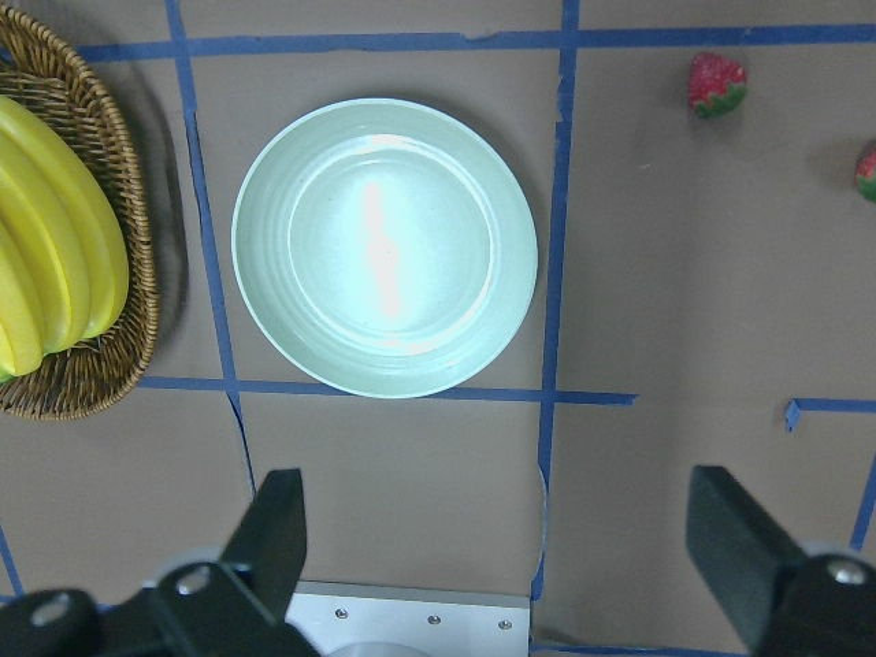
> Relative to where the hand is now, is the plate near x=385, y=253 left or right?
Left.
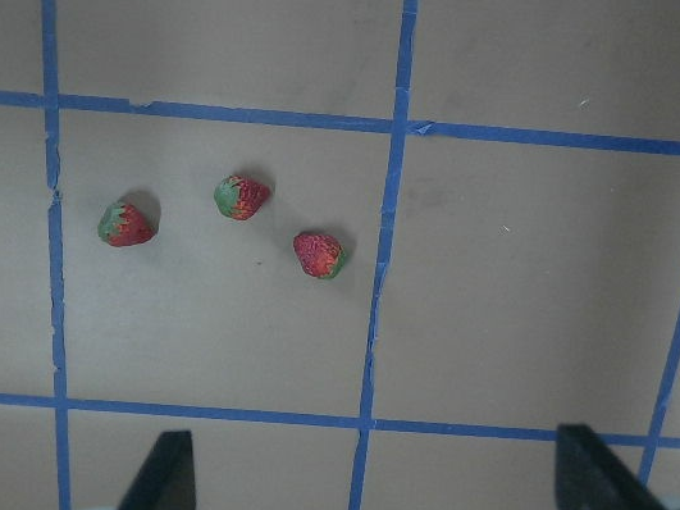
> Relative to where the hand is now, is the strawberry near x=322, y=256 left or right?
Left.
